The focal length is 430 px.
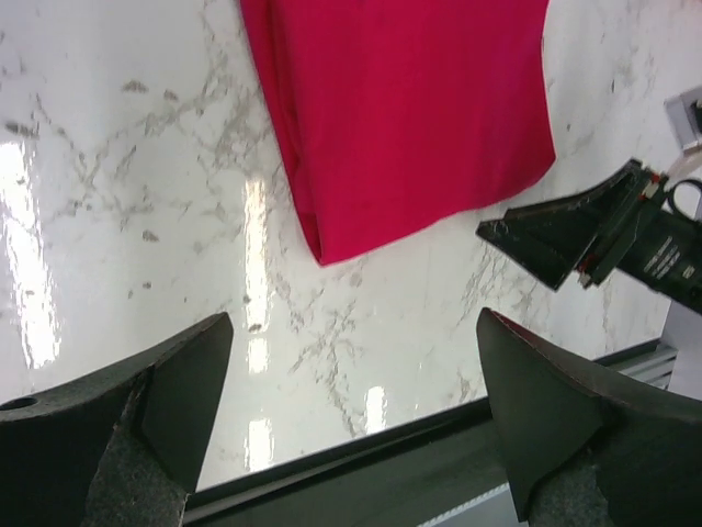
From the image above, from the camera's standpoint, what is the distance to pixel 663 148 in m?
0.555

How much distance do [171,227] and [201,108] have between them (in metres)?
0.080

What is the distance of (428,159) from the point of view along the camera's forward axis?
348 millimetres

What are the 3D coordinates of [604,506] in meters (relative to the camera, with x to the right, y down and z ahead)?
(0.043, 0.042, 0.073)

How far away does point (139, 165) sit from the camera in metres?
0.267

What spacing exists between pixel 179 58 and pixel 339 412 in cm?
31.5

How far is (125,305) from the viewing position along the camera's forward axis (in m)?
0.285

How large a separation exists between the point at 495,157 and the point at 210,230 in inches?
9.77

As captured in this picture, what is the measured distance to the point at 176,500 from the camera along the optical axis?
0.335ft

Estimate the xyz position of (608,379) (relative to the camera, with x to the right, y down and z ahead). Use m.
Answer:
(0.050, 0.023, 0.085)

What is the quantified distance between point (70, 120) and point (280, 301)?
18.1 cm

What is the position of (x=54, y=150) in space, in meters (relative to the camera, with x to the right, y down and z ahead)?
(-0.174, -0.066, 0.244)

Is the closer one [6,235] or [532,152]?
[6,235]

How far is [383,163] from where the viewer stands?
332 millimetres

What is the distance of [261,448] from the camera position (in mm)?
372

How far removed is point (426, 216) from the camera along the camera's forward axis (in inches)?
14.25

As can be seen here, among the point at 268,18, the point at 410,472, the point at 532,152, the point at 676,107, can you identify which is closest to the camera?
the point at 268,18

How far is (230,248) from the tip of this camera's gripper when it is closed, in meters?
0.187

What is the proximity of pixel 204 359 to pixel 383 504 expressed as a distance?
42.3cm

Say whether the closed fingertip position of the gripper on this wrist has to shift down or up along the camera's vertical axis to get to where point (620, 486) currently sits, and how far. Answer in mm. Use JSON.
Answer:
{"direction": "down", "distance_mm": 17}

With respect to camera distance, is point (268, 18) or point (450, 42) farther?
point (450, 42)

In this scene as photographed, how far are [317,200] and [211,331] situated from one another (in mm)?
190

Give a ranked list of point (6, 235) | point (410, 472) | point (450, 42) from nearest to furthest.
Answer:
point (6, 235) < point (450, 42) < point (410, 472)

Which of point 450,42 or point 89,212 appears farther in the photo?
point 450,42

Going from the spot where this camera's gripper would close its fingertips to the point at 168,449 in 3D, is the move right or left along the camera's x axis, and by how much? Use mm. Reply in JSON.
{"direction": "left", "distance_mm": 42}

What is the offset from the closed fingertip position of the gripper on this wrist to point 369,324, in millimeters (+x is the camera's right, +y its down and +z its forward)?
(13, 35, 243)

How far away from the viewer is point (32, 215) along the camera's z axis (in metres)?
0.247
